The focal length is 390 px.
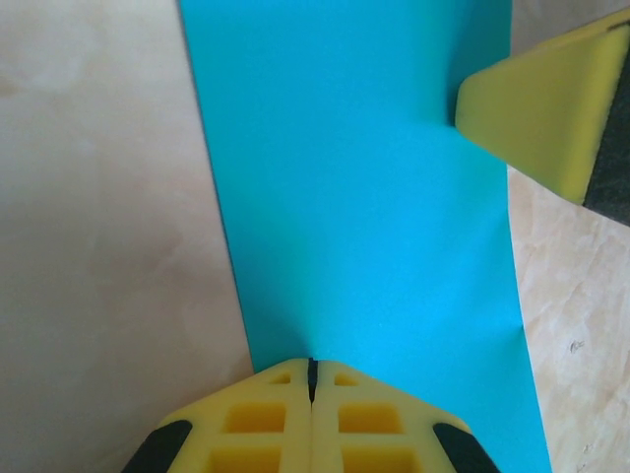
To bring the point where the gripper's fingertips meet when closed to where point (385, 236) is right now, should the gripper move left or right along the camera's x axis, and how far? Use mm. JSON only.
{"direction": "right", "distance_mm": 20}

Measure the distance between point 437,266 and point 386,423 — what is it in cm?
5.7

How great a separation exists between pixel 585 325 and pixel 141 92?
209 millimetres

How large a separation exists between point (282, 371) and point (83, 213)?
0.050 metres

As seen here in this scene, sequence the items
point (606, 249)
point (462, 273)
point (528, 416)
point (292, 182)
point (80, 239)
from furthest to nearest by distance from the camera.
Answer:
point (606, 249)
point (528, 416)
point (462, 273)
point (292, 182)
point (80, 239)

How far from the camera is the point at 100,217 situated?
6.6 cm

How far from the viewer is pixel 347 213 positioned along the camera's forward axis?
95 mm

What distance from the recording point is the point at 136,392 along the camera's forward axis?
0.242ft

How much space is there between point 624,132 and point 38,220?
10.9 centimetres

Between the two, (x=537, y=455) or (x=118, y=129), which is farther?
(x=537, y=455)

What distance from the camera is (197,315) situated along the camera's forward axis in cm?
7.8

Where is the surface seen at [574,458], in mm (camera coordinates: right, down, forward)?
(137, 112, 197)

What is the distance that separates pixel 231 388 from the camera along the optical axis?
0.247ft

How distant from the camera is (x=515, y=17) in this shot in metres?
0.122

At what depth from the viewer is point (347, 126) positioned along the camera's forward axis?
0.301ft

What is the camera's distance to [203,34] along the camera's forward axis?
71mm

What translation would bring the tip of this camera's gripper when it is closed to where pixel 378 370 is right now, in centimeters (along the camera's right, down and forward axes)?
(1.9, 0.2, 1.5)

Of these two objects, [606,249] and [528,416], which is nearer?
[528,416]

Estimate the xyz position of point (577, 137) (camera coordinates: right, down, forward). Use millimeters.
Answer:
(56, -21, 80)

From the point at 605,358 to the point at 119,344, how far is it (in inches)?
9.33

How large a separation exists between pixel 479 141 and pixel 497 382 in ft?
0.305

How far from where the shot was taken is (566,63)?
78 millimetres

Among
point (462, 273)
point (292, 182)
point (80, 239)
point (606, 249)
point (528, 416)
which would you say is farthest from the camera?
point (606, 249)

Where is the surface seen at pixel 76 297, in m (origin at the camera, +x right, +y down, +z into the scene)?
(-0.040, 0.010, 0.066)

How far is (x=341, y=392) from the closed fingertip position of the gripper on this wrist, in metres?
0.021

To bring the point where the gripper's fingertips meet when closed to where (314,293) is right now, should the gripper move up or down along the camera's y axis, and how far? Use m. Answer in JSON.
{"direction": "up", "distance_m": 0.021}

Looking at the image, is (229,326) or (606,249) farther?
(606,249)
